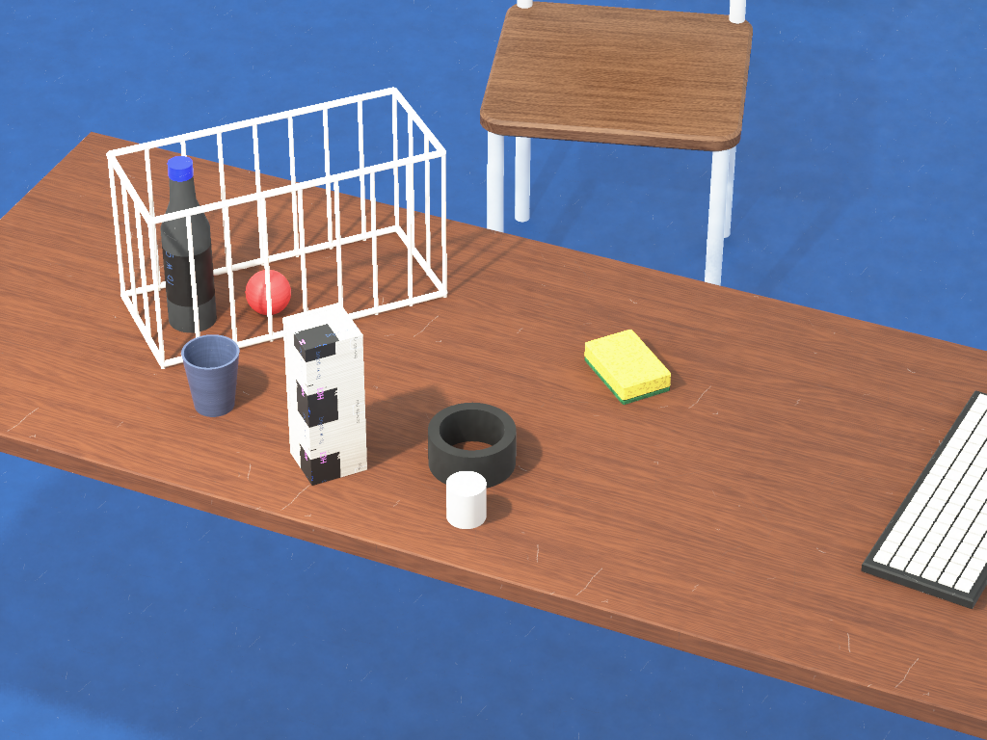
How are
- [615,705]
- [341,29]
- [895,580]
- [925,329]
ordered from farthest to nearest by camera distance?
[341,29], [925,329], [615,705], [895,580]

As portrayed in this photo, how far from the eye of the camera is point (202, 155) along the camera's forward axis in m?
5.164

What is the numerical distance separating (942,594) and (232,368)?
863 millimetres

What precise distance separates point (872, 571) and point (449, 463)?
494 millimetres

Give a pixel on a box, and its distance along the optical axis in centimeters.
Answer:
[326,393], 296.0 centimeters

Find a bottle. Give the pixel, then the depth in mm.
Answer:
[180, 253], 3194 mm

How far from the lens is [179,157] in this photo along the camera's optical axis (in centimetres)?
315.9

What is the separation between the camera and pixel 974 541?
293.0 centimetres

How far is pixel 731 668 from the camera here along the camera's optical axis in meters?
4.018

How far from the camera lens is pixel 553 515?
2991 millimetres

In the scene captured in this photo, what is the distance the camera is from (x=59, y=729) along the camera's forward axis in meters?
3.908

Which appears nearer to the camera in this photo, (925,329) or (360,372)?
(360,372)

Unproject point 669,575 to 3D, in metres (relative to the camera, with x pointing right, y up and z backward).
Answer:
(0.194, -0.227, -2.909)

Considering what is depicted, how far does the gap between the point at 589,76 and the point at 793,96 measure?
0.943 meters

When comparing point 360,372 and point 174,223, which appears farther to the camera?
point 174,223

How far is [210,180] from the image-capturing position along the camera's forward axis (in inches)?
139.37

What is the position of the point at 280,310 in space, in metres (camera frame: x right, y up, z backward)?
(-0.266, 0.074, -3.279)

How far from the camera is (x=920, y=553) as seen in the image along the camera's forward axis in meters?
2.914

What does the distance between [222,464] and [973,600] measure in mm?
872
